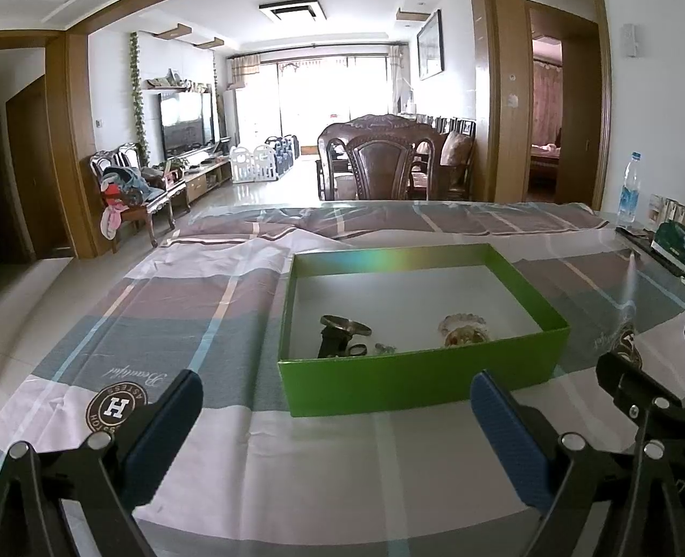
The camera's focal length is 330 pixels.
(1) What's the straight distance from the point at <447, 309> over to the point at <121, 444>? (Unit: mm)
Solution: 407 mm
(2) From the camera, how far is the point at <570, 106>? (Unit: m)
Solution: 2.435 m
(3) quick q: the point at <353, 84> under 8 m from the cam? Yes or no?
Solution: Yes
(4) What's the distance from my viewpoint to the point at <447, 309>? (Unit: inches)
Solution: 16.6 in
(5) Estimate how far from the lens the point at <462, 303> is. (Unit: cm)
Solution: 42.9 cm
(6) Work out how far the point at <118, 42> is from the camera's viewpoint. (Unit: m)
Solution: 2.345 m
